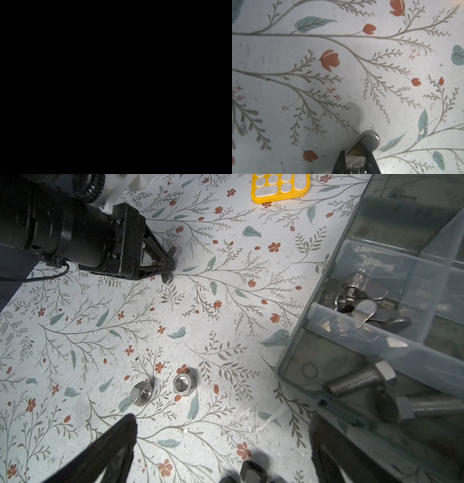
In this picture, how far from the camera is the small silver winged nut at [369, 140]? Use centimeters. ~9.8 centimetres
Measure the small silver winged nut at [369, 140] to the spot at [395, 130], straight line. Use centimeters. ~2.6 centimetres
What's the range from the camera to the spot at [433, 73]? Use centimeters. ~10.5 centimetres
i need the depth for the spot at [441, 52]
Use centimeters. ~10.6 centimetres
